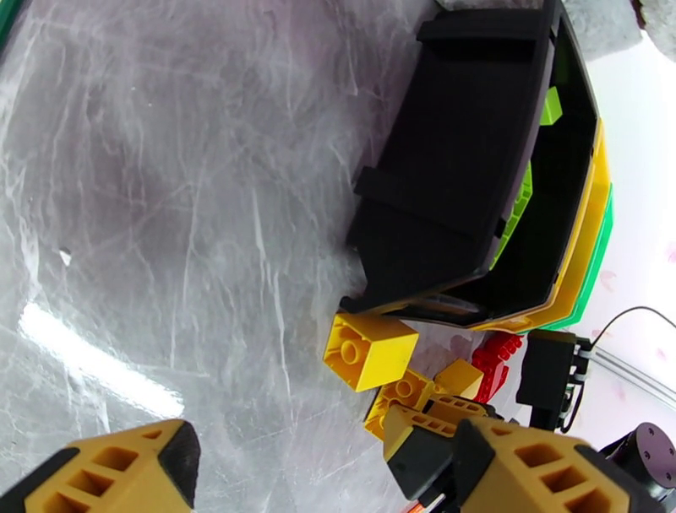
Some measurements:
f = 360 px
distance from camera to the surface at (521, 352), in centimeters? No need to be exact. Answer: 48 centimetres
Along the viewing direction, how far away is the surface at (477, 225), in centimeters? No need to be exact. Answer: 11 centimetres
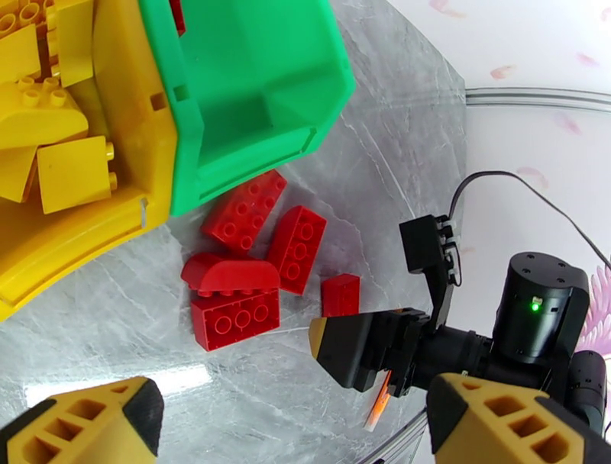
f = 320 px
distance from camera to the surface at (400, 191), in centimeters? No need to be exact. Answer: 38 centimetres
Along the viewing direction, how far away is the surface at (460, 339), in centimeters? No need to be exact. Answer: 21 centimetres
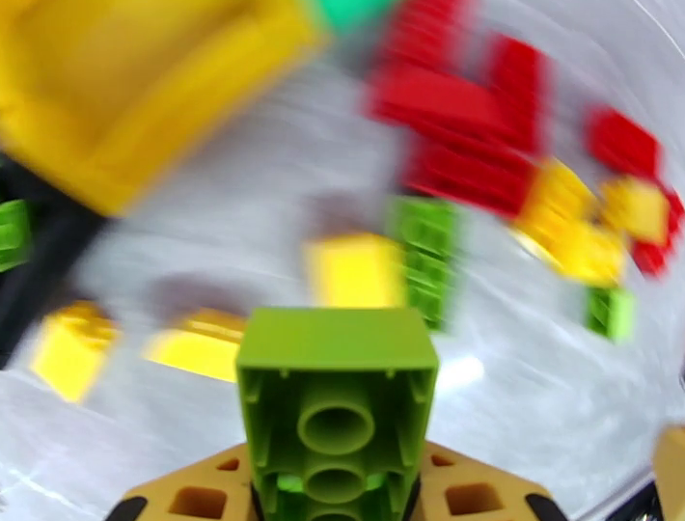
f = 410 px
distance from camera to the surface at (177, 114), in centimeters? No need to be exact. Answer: 14 centimetres
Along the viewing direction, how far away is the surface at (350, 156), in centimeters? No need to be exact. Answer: 20 centimetres
